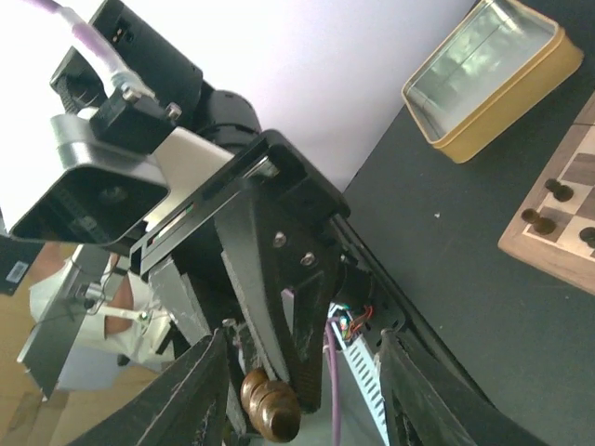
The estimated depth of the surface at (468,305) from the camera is 0.408 meters.
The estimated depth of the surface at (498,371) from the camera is 0.352 meters.
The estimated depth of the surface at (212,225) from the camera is 0.151 meters.
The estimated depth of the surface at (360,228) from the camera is 0.648 meters.
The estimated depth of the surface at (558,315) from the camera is 0.328 meters.
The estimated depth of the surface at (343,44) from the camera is 0.677 meters.
